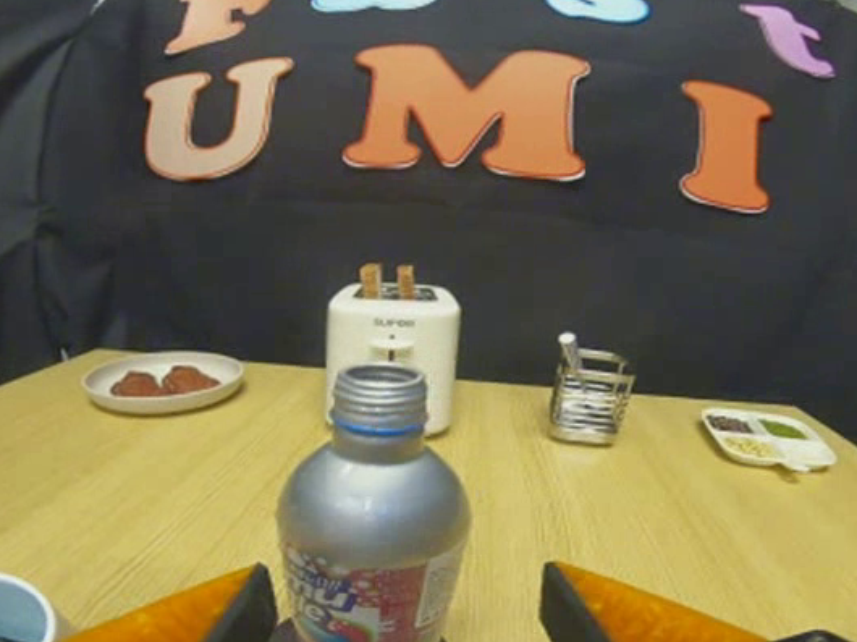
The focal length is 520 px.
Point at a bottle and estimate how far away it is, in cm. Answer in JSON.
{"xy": [374, 513], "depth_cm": 15.7}
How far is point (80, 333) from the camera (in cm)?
95.6
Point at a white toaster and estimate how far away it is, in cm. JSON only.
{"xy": [388, 327], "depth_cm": 54.5}
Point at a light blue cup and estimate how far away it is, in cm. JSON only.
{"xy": [0, 613], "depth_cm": 14.4}
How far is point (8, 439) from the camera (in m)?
0.456
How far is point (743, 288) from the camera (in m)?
0.669
